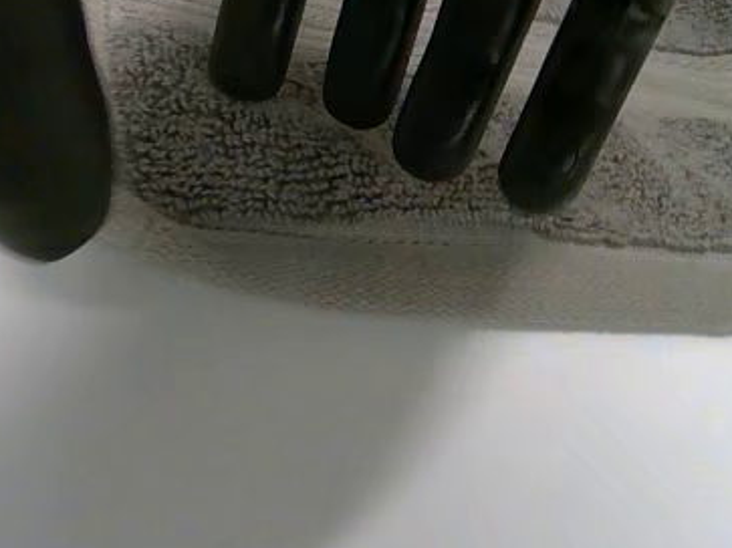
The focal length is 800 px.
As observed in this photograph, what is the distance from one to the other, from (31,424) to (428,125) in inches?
3.15

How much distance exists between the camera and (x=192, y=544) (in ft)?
0.355

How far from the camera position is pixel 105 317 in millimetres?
118

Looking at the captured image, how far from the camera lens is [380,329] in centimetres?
13.6

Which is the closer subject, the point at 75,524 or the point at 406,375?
the point at 75,524

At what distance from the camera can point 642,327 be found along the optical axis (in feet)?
0.542

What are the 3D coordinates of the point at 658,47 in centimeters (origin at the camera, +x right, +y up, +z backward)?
(8.6, 6.7, -23.8)

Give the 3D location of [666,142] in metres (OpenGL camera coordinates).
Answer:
(0.075, 0.034, -0.205)

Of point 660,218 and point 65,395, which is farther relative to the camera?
point 660,218

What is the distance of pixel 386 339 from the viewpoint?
0.136 metres

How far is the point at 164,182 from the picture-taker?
0.435 ft

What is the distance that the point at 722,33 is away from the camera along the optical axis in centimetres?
24.9

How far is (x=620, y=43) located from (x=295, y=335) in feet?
0.219

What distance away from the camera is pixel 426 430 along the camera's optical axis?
0.131 metres

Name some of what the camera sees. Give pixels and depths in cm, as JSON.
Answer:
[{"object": "hem", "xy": [466, 260], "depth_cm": 15.2}, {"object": "bare worktop", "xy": [305, 512], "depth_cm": 11.7}]

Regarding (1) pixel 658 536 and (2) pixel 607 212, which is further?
(2) pixel 607 212

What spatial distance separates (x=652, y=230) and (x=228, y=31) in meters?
0.104

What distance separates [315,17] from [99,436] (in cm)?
10.9
